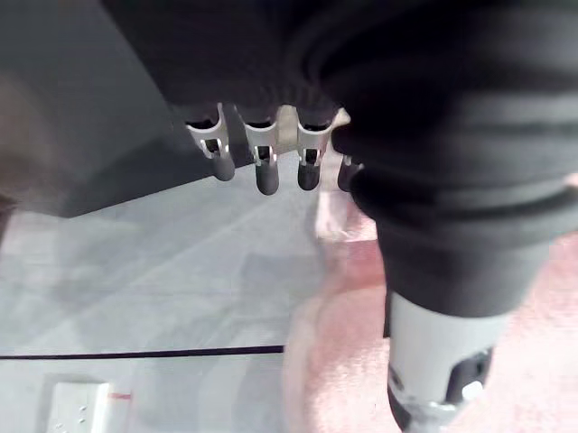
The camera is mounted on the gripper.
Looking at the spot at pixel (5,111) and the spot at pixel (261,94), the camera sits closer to the spot at pixel (261,94).
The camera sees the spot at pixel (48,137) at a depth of 25.4 cm.
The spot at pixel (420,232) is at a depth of 5.3 cm.
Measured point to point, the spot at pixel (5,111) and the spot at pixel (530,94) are 33.7 cm apart.
